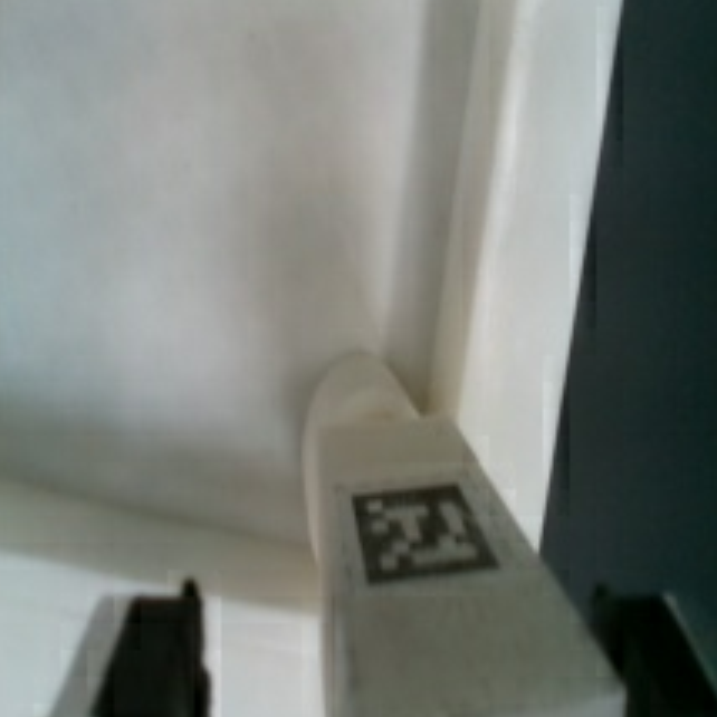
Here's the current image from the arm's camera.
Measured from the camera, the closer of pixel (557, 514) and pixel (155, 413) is pixel (155, 413).
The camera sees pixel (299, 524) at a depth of 155 mm.
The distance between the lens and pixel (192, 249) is 143 mm.
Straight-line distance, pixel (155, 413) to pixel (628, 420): 146 mm.
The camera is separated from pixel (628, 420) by 172 mm.
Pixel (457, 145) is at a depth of 151 mm.
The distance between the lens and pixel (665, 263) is 169 mm.
